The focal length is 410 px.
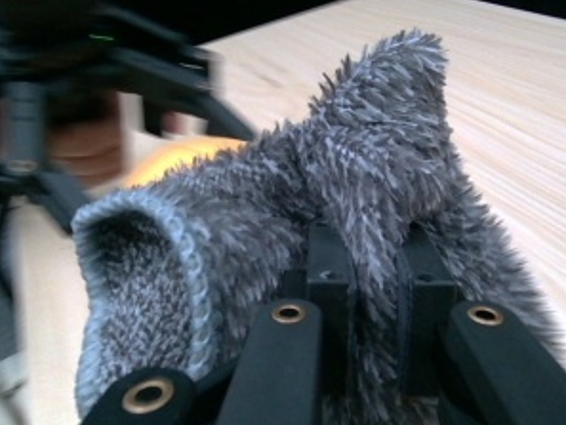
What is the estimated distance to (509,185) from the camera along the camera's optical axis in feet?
0.86

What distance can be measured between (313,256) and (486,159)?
254mm

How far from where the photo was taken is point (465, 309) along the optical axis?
70mm

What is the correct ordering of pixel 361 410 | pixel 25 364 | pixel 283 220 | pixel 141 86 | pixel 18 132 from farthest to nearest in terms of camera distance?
1. pixel 25 364
2. pixel 141 86
3. pixel 18 132
4. pixel 283 220
5. pixel 361 410

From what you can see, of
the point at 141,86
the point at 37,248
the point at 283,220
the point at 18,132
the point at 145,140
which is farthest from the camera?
the point at 145,140

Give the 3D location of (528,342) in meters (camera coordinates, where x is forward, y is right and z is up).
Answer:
(0.060, 0.038, -0.020)

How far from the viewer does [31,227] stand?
329 millimetres

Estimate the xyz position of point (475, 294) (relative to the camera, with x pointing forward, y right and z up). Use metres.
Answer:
(0.093, 0.045, -0.019)

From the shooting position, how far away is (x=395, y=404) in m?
0.08

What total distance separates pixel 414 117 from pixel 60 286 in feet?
0.85

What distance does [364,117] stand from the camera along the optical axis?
3.71 inches

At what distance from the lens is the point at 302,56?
0.49 meters

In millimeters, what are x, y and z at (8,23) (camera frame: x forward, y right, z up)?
(186, -115, 80)

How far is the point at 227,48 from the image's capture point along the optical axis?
555mm

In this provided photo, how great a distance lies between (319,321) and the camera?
0.07 meters

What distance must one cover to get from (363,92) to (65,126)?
184 millimetres

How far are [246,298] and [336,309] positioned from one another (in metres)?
0.02

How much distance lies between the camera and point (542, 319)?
9.4 cm

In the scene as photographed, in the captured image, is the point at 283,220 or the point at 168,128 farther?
the point at 168,128

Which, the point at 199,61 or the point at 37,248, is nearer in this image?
the point at 199,61

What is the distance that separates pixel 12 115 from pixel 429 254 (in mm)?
178

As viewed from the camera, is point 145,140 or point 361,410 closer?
point 361,410

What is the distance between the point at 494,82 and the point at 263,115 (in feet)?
0.72
